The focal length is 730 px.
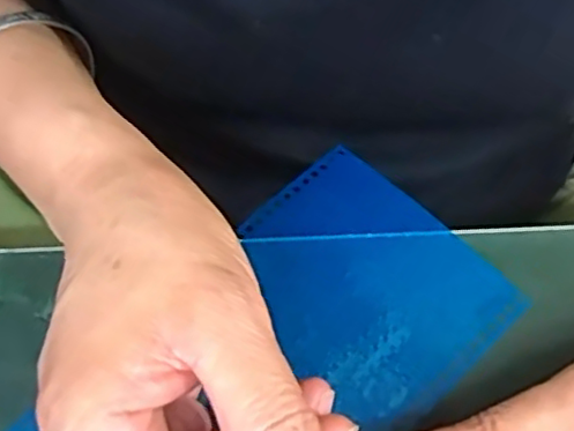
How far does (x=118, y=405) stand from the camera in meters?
0.168

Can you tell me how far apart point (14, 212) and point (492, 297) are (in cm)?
30.1

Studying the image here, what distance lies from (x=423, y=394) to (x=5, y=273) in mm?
149

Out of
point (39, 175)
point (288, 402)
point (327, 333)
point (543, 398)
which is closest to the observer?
point (288, 402)

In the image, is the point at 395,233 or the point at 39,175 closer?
the point at 39,175

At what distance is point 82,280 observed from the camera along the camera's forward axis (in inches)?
7.33

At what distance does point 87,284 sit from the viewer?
0.185 m

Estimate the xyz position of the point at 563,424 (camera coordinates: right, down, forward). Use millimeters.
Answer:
(71, 54, 196)

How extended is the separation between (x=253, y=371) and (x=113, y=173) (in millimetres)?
73

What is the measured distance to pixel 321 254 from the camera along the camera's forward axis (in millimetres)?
261

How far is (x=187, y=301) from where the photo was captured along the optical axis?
0.586ft

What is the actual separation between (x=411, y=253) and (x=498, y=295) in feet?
0.104

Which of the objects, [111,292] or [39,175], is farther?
[39,175]

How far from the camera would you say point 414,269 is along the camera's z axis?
26.0cm

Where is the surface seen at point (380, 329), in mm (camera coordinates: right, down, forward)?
(31, 39, 251)

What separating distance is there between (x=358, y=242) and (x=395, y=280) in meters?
0.018

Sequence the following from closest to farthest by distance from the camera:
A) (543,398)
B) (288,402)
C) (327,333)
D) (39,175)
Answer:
(288,402)
(543,398)
(39,175)
(327,333)

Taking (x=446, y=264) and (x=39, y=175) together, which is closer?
(x=39, y=175)

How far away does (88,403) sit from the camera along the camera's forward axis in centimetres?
16.6

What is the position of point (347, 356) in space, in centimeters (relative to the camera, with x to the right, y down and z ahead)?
(2.0, 4.7, 24.6)

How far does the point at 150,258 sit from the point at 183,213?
18mm

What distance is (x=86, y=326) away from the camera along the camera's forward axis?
0.178 metres

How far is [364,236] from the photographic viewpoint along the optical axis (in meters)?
0.264
